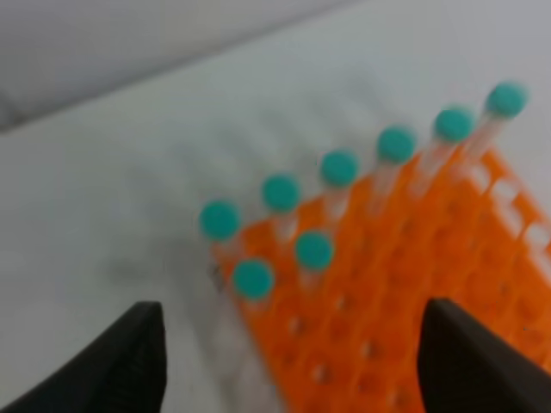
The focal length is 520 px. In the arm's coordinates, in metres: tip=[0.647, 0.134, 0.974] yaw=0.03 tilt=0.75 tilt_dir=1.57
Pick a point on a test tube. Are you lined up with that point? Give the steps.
Test tube: at (397, 141)
Going straight down, the gripper lands at: (276, 373)
Gap right in the picture ~ 0.066 m
Gap up in the picture ~ 0.119 m
Picture right, in the arm's axes = (cos(yaw), sin(yaw)) = (cos(0.03), sin(0.03)) = (1.000, 0.030)
Picture up, in the arm's axes = (-sin(yaw), cos(yaw)) = (-0.030, 1.000)
Move = gap right * picture right + gap up * picture up = 0.066 * (1.000, 0.030) + 0.119 * (-0.030, 1.000) = (0.062, 0.121) m
Target = tip + move = (0.647, 0.134) + (0.062, 0.121) = (0.709, 0.255) m
Distance to move = sqrt(0.062**2 + 0.121**2) = 0.136 m
Lined up (within 0.02 m)? 0.136 >= 0.02, so no
